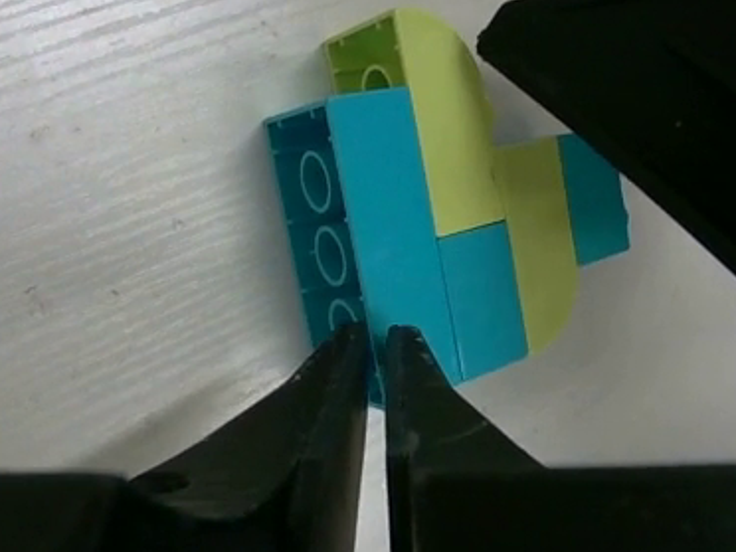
1. Find the difference in distance from the camera, point <642, 254> versus point <414, 137>. I need it in inches.
3.2
2. Find the difference in distance from the camera, point <586, 315> versus point <355, 153>. I need it in inches.
3.0
3. Find the difference in distance from the camera, point <258, 368> versus point <703, 60>. I need it in inches.
1.7
4. In this picture, how far from the camera is point <129, 388>? I need it in inches.
6.4
5. Kindly provide the distance between point <414, 137> and point <355, 153>. I need it in inches.
0.6
